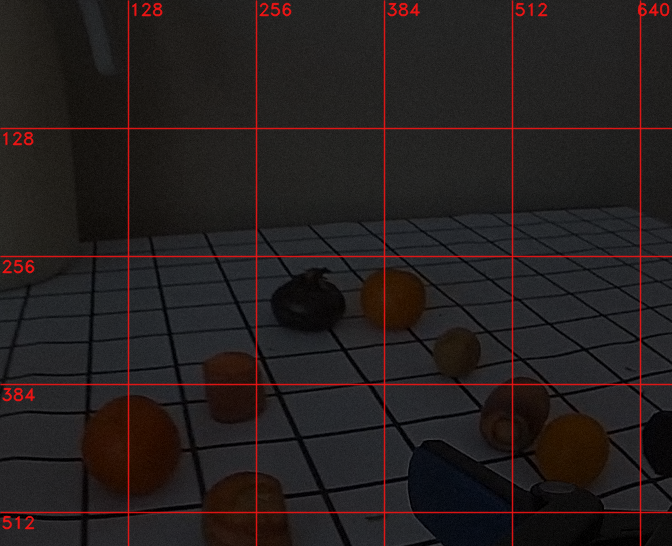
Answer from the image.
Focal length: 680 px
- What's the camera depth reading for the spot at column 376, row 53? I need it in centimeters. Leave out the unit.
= 62.3
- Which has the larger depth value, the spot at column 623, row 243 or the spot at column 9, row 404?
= spot at column 623, row 243
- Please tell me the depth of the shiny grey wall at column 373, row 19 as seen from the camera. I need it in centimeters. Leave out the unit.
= 61.2
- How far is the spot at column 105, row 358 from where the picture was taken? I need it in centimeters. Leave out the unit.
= 36.1
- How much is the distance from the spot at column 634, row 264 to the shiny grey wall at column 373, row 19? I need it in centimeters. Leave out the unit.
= 32.2
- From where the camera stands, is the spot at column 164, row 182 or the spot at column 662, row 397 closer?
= spot at column 662, row 397
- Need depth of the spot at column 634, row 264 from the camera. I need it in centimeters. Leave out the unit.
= 54.4
